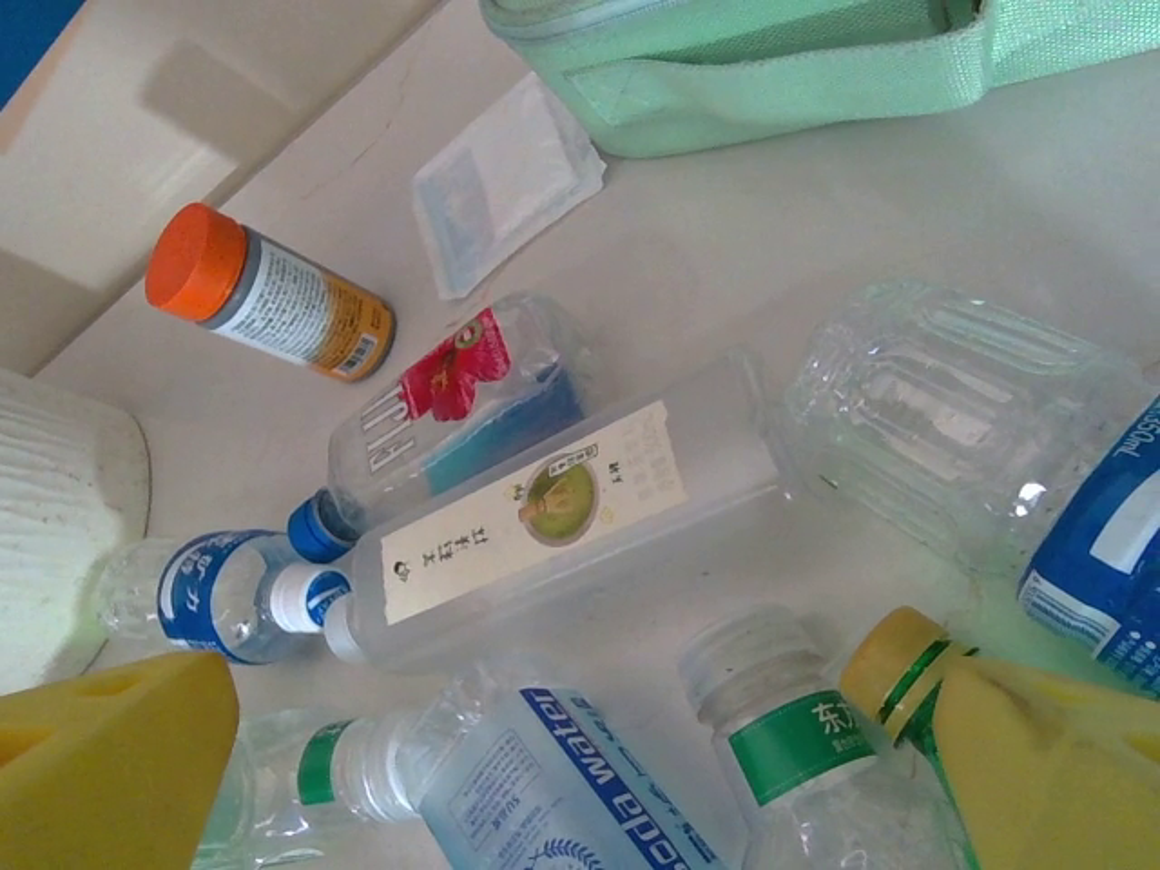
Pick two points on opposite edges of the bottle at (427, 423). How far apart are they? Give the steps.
Actual span ≈ 11.9 cm
Edge pixels: (328, 480), (579, 338)
Apparent span = √((579 − 328)² + (480 − 338)²) = 288 px
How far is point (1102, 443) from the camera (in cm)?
14.8
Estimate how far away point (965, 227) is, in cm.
23.2
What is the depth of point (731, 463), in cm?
19.6
